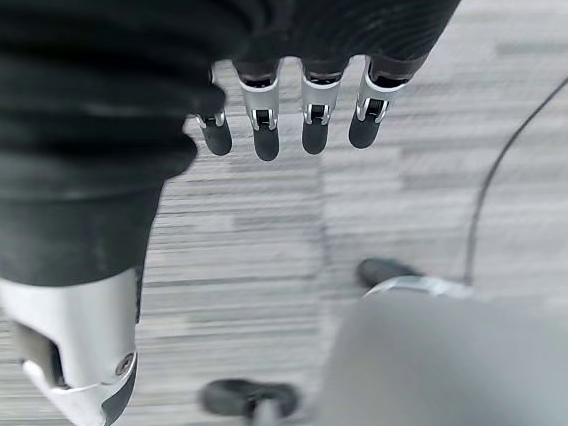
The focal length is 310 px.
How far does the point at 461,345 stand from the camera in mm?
209

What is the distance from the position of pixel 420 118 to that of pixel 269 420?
614 millimetres

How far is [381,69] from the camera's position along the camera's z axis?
0.12 meters

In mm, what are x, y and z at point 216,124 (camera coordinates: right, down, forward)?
(-33, -43, 151)

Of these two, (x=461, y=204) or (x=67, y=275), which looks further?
(x=461, y=204)

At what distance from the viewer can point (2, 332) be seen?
1.892 feet

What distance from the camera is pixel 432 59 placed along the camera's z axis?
2.040ft

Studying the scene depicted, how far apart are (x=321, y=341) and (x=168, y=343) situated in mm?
291

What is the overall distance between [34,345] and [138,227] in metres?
0.04

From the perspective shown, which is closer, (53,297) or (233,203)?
(53,297)

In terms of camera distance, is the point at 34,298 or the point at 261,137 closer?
the point at 34,298

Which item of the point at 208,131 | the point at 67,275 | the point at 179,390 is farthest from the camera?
the point at 179,390

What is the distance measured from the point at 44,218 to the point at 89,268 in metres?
0.01

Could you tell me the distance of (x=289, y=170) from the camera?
606mm

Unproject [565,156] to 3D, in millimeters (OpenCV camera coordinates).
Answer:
(510, -102, 620)

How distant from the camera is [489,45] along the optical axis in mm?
625

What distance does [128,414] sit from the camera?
0.57 metres

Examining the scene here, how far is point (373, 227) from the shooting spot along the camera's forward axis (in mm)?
605

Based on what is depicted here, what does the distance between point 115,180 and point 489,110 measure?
71.9 cm

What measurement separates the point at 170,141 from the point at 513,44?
776 millimetres

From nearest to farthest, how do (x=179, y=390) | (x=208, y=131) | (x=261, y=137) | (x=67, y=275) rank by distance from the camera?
(x=67, y=275), (x=208, y=131), (x=261, y=137), (x=179, y=390)

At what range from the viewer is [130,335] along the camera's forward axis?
0.272 ft

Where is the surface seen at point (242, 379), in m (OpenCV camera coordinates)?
(-0.079, 0.314, 0.584)
